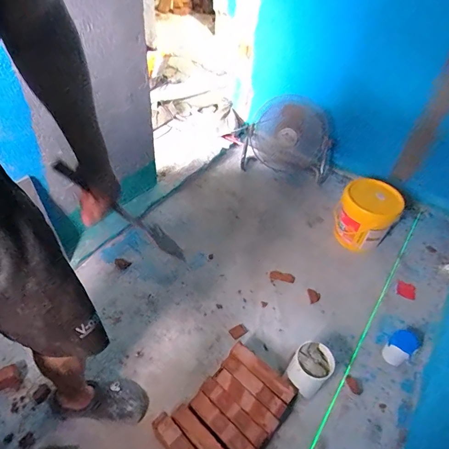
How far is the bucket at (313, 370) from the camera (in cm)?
106.6
